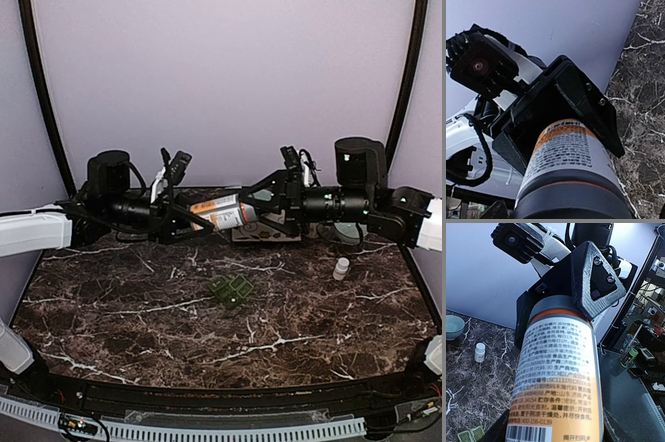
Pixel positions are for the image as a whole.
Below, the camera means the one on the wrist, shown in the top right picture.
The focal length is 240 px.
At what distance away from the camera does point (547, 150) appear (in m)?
0.127

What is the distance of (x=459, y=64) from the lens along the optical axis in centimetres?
15.3

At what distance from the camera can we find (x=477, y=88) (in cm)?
17.3

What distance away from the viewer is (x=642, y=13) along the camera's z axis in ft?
2.175

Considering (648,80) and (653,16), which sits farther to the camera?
(653,16)

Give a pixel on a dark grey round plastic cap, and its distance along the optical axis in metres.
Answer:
(572, 213), 0.075 metres

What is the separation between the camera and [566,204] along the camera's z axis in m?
0.076

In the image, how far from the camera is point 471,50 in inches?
5.97

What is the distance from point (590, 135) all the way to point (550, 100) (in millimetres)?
64

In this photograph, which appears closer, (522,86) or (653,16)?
(522,86)

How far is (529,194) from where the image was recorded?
90mm

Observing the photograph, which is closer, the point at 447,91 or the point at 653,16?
the point at 653,16

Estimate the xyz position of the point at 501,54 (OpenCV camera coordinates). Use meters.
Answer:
(-0.038, -0.038, 0.166)

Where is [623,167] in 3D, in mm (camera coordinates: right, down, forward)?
(161, 142, 559)

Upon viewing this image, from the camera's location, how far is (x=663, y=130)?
47.3 centimetres

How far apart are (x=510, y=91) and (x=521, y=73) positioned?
0.069ft

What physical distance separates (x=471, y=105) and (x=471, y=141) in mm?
64

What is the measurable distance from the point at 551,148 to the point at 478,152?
0.429 metres
